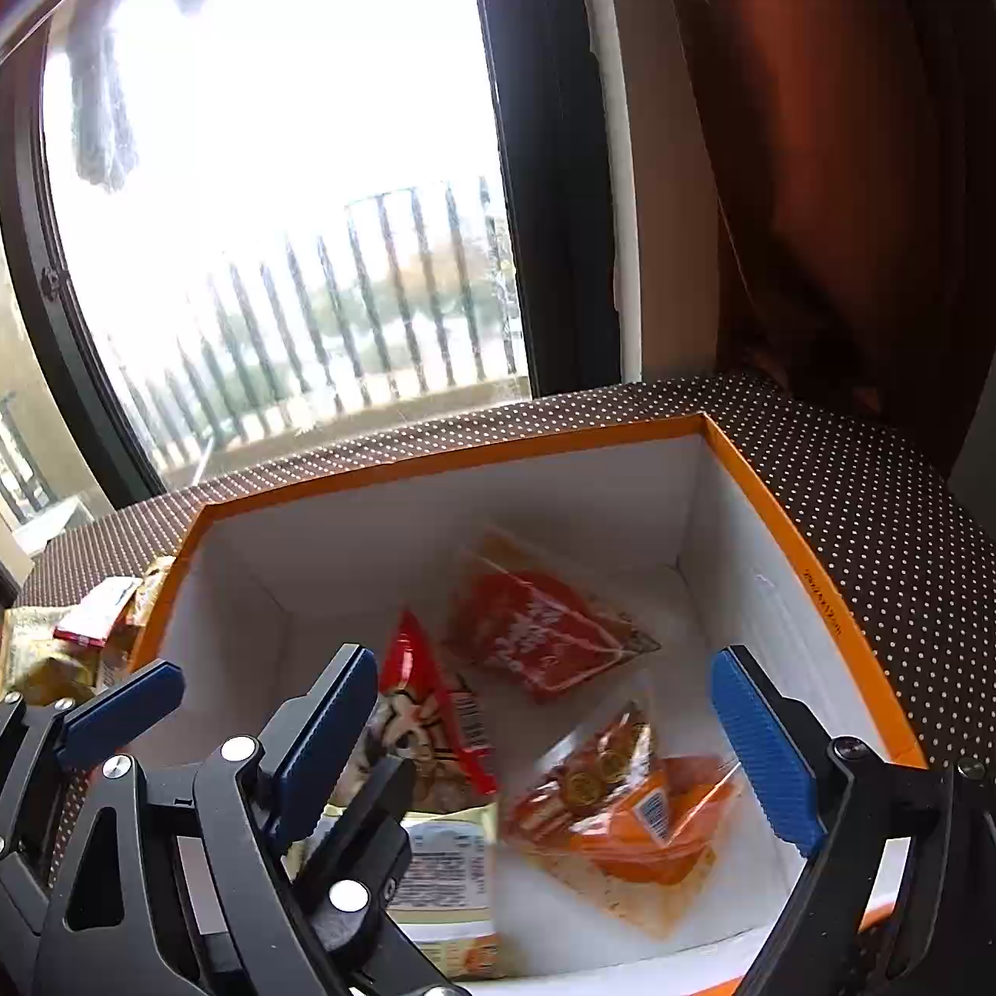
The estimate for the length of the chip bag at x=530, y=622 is 0.08 metres.
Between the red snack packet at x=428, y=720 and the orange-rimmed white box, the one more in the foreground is the red snack packet.
